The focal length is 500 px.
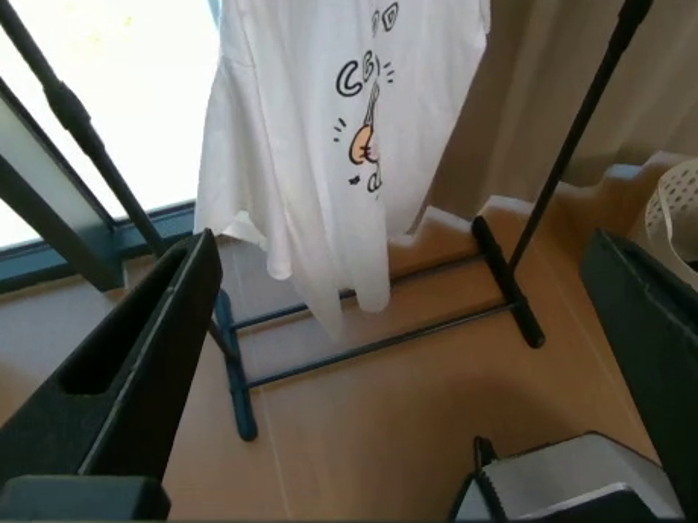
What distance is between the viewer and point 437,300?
1.272 metres

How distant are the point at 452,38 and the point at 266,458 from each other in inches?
35.86

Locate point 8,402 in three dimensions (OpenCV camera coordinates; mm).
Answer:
(-792, 329, 1172)

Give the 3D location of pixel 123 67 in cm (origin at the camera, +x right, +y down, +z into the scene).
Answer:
(-46.6, -40.3, 104.2)

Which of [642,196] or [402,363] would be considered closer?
[402,363]

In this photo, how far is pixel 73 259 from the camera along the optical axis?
3.925 ft

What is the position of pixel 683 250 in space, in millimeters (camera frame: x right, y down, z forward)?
(903, -29, 1303)

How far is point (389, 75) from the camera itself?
68.7 cm

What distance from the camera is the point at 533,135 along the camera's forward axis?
1.169m

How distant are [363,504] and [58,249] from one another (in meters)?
0.888

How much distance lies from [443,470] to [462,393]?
17.9cm

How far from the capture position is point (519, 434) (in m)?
1.109

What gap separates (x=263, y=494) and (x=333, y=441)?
18.2cm

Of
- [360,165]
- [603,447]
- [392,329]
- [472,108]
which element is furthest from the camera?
[392,329]

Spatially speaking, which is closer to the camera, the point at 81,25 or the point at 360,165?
the point at 360,165

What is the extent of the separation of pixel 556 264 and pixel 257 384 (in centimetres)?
83.2

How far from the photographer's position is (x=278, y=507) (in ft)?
3.422

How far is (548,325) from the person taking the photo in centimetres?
123.4

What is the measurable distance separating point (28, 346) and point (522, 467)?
45.90 inches

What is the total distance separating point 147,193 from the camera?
1.366 metres

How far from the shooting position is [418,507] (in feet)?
3.407

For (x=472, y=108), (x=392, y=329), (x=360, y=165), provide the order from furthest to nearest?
1. (x=392, y=329)
2. (x=472, y=108)
3. (x=360, y=165)
